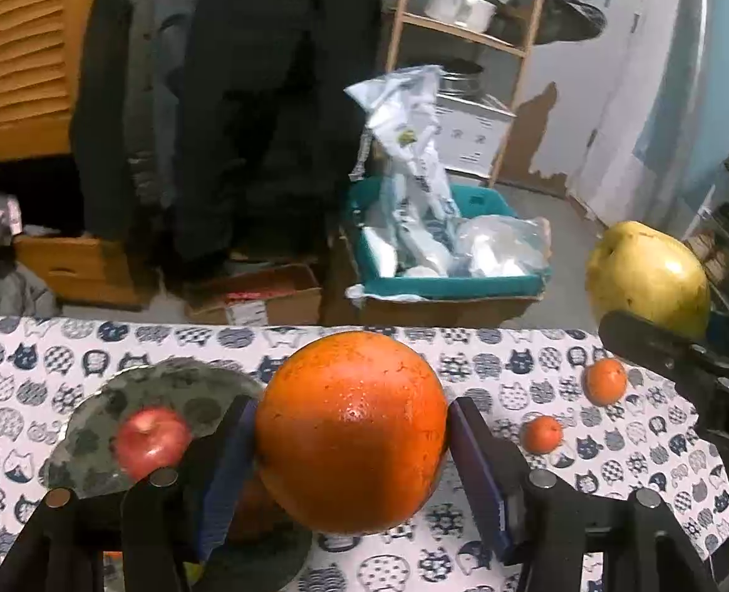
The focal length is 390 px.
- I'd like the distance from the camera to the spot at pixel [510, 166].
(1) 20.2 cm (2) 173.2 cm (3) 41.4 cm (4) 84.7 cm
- 2
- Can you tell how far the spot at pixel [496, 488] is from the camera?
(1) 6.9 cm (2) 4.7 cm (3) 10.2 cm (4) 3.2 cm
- 1
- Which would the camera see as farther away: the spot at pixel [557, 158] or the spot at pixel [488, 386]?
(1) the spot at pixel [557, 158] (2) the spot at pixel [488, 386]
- 1
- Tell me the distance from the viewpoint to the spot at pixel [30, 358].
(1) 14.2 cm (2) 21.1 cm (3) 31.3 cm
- 3
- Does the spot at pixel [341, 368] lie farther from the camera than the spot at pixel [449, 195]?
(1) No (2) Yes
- 1
